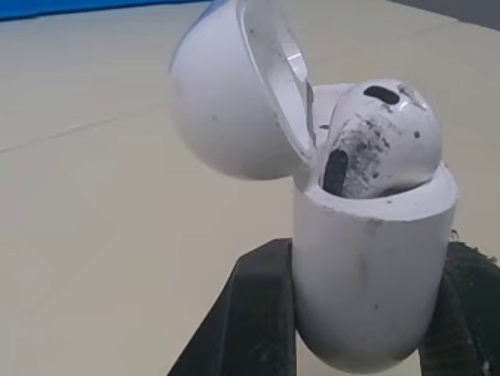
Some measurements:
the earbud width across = 0.5 in
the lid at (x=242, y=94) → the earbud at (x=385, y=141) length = 0.7 in
